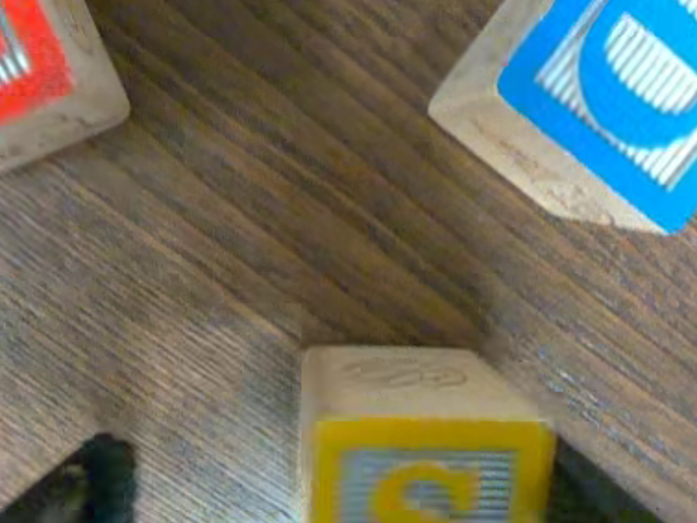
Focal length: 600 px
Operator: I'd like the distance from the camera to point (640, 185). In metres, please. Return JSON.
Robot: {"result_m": 0.075}
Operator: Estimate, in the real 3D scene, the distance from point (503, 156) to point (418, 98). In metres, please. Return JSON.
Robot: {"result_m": 0.018}
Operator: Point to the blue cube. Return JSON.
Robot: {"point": [635, 67]}
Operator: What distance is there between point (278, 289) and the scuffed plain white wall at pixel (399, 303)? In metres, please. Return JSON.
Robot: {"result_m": null}
